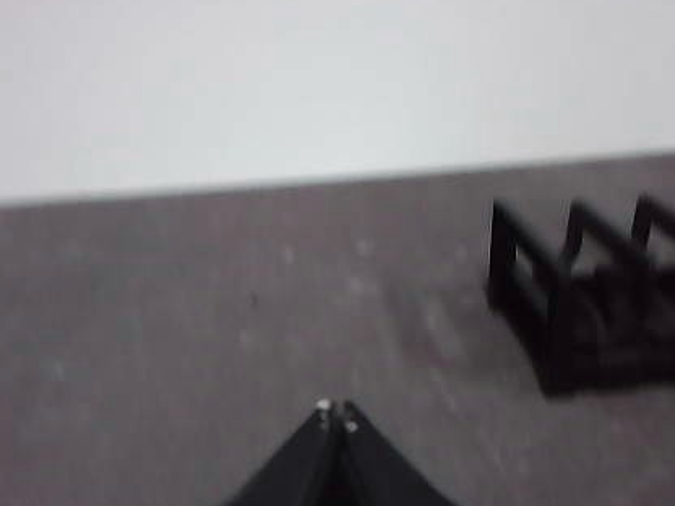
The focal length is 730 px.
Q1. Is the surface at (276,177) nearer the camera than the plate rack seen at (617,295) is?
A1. No.

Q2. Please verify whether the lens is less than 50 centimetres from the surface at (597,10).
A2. No.

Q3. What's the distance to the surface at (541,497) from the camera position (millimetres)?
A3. 345 millimetres.

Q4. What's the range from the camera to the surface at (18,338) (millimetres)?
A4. Depth: 501 millimetres.

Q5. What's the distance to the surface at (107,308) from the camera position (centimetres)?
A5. The depth is 53.4 centimetres.

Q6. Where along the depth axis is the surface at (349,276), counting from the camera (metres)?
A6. Its depth is about 0.572 metres.

